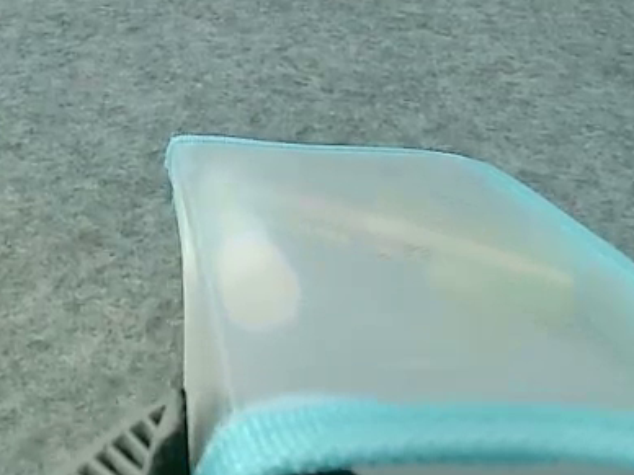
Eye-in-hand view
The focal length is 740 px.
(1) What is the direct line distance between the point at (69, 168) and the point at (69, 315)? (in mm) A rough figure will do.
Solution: 66 millimetres
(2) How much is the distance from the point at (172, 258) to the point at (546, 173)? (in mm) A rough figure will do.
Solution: 141 millimetres
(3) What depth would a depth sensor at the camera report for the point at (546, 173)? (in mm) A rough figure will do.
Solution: 279 millimetres
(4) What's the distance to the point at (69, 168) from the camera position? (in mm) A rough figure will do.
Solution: 262 millimetres
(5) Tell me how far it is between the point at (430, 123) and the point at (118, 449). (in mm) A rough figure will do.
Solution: 215 millimetres
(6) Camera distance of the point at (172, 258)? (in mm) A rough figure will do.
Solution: 237 millimetres
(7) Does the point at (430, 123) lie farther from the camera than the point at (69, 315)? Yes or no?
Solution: yes
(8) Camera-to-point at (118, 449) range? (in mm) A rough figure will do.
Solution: 110 millimetres
